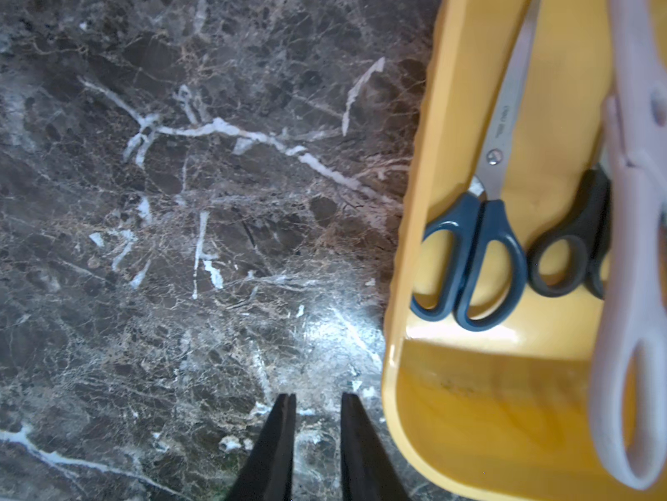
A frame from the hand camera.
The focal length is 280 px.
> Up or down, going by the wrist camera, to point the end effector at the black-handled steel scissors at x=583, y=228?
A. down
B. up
B.
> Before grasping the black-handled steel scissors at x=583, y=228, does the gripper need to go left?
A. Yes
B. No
B.
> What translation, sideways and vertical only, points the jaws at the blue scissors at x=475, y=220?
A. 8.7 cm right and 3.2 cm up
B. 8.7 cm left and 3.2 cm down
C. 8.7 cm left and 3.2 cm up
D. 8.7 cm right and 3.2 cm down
A.
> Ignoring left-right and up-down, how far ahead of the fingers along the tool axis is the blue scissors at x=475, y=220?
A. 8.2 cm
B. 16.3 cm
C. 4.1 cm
A.
